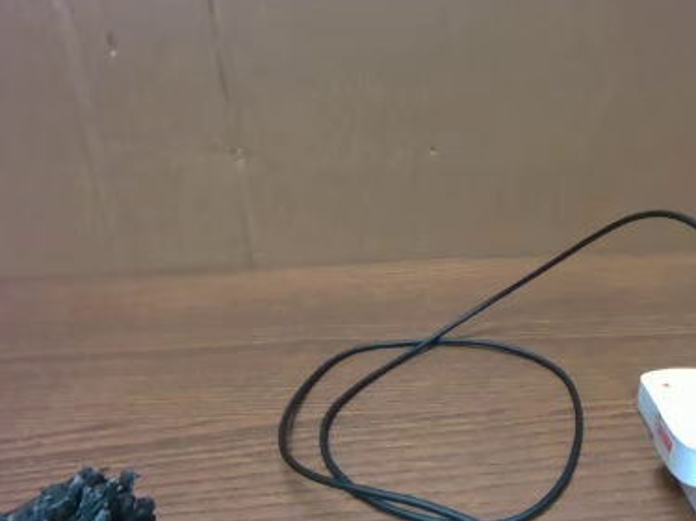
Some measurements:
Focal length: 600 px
pixel (251, 368) depth (from camera):
47.7 cm
distance pixel (687, 91) to pixel (502, 26):
18.8 cm
Euclidean distance pixel (134, 167) to pixel (251, 368):
27.6 cm
more distant: pixel (513, 38) or pixel (134, 167):
Pixel (134, 167)
